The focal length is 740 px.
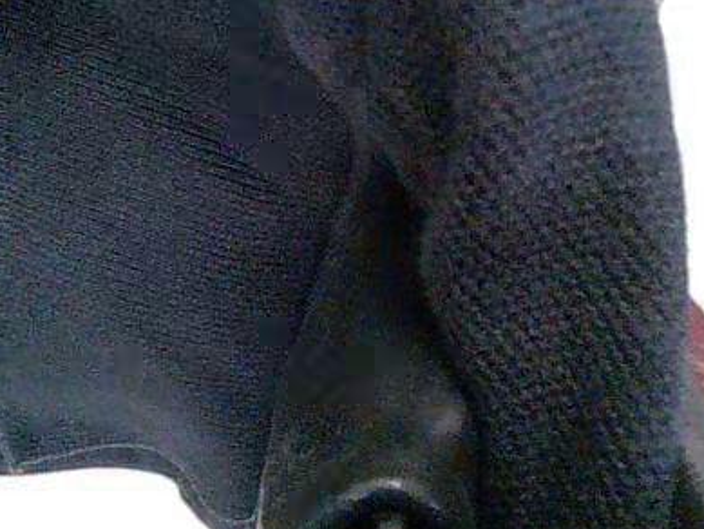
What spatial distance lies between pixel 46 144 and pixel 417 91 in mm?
58

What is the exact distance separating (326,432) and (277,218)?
0.038 m

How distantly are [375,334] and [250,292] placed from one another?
41 millimetres

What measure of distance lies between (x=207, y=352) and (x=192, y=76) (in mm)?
44

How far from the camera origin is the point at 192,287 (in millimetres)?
102

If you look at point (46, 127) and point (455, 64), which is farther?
point (46, 127)

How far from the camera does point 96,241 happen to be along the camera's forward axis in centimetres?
10.3

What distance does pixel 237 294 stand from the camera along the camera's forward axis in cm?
10.0

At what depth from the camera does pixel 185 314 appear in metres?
0.110

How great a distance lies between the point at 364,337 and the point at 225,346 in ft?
0.167

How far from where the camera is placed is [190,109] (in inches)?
3.39

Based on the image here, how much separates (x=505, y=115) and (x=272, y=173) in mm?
40

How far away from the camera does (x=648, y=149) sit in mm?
53

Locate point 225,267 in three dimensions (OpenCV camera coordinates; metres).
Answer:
(-0.017, 0.000, 0.099)

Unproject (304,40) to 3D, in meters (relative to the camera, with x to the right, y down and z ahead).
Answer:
(-0.004, -0.019, 0.060)

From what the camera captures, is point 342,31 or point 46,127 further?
point 46,127

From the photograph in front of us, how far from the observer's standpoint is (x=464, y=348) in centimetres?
5.9

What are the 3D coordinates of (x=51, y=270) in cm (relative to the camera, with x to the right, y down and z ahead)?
(-4.4, 0.1, 10.8)

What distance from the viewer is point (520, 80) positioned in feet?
0.172

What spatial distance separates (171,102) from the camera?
8.6 cm
